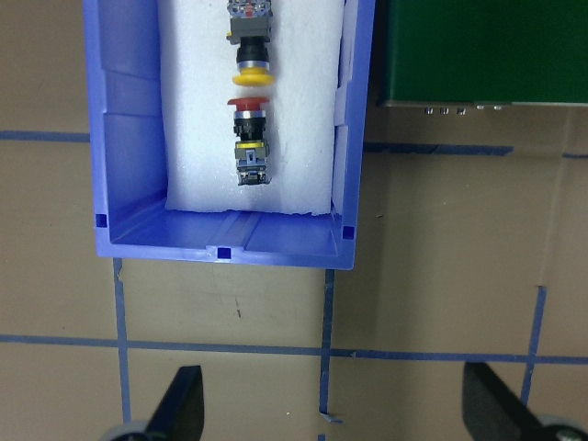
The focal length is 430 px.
How far is point (495, 57) from me, looking through this camera in centimeters? 35.4
Estimate the distance between the camera and point (218, 73). Report lengths in centimeters. 40.5
How far back from the lens is point (61, 221) in centimeters? 47.2
Is it more than 20 centimetres from the camera to point (254, 252)? Yes.
Say which is nearer to the lens: point (438, 59) or point (79, 218). point (438, 59)
Camera-to-point (412, 221) range in centimeters? 46.3
